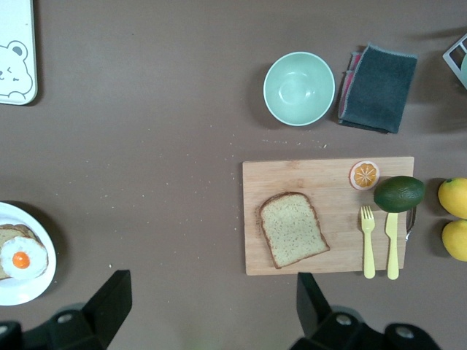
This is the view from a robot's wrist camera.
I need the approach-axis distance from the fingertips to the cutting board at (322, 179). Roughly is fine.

about 15 inches

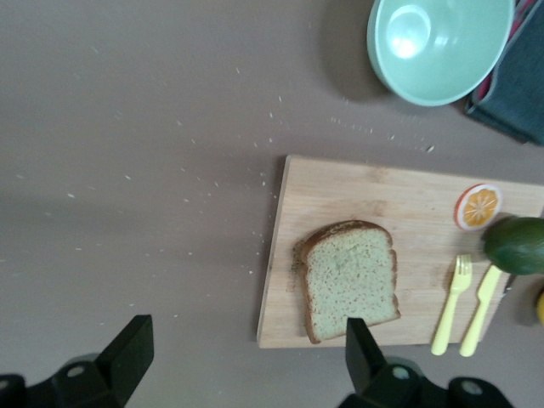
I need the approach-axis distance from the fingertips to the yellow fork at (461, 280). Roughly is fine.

about 9 inches

